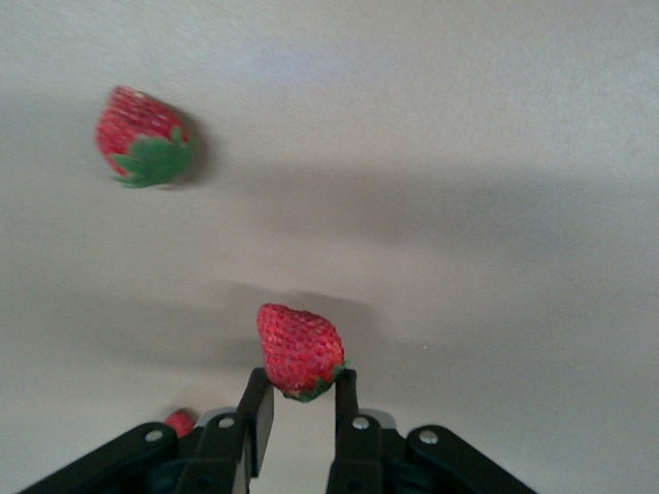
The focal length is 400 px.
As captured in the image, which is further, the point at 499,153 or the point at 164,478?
the point at 499,153

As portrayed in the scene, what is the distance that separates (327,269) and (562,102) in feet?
0.374

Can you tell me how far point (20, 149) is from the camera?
15.9 centimetres

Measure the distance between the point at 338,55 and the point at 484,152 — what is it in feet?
0.224

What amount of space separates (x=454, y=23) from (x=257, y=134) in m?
0.083

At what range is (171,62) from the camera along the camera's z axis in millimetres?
148

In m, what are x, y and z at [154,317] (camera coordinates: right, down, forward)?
(-0.082, 0.032, 0.184)

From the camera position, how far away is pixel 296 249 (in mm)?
173

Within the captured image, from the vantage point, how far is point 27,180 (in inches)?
6.41

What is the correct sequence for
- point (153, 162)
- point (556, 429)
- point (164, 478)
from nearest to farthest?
point (164, 478) → point (153, 162) → point (556, 429)

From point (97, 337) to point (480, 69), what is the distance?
0.203 meters

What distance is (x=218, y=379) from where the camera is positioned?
195mm

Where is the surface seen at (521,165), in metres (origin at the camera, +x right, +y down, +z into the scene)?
(0.076, -0.034, 0.160)

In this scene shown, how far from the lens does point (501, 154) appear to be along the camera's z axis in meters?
0.159

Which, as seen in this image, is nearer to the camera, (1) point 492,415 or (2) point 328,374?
(2) point 328,374

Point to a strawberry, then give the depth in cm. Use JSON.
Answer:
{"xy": [300, 352], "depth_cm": 15.6}

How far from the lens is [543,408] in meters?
0.200

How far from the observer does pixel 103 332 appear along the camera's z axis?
7.35 inches
